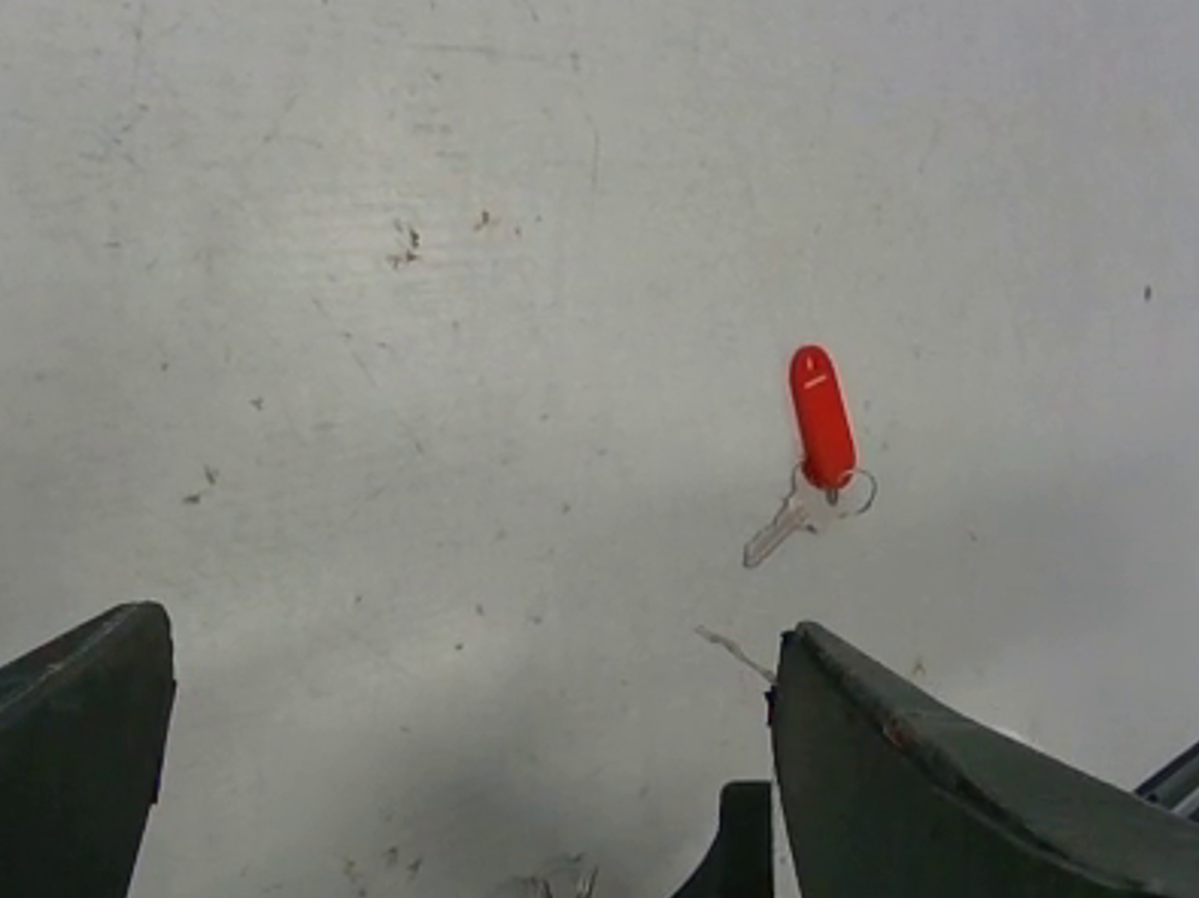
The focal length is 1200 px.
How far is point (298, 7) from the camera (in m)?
0.271
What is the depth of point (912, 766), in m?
0.096
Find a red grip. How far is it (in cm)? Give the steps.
Position in the image: (811, 374)
Edges: (811, 345), (835, 486)
Apparent span = √((835 - 811)² + (486 - 345)²) = 143 px
Real span ≈ 4.7 cm
Distance from the camera = focal length × real span / apparent span = 1200 × 4.7 / 143 = 39.4 cm
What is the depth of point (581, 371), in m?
0.330
